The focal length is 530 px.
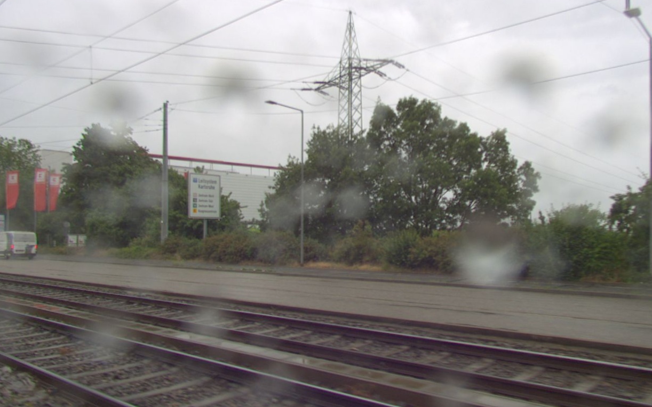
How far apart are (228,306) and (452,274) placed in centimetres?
1365

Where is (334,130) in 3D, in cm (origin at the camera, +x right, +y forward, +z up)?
(60, 3895, 515)

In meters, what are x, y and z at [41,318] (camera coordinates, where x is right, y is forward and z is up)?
(-5.85, 10.95, -2.31)

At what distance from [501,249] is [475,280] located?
1707 mm

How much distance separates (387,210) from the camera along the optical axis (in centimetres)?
3163

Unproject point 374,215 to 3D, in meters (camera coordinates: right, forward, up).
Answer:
(3.25, 35.62, -0.78)

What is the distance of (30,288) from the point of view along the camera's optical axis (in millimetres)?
18250

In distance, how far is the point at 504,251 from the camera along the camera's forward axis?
21478 mm

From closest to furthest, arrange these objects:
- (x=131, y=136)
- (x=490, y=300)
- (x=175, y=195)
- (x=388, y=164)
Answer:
1. (x=490, y=300)
2. (x=388, y=164)
3. (x=175, y=195)
4. (x=131, y=136)

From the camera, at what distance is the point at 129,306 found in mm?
13484

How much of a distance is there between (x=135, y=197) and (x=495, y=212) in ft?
109

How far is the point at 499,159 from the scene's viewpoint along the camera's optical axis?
36479mm

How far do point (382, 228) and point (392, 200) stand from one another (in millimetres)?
3190

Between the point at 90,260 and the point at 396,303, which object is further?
the point at 90,260

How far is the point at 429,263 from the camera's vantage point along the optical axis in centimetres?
2440

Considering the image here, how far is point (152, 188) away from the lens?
5039cm

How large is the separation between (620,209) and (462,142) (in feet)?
52.9

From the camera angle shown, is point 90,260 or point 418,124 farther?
point 90,260

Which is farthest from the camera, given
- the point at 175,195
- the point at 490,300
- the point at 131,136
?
the point at 131,136

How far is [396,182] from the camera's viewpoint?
31399 mm

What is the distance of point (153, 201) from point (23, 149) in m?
35.7

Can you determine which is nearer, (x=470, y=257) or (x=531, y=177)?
(x=470, y=257)

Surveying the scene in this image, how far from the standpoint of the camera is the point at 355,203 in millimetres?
32535
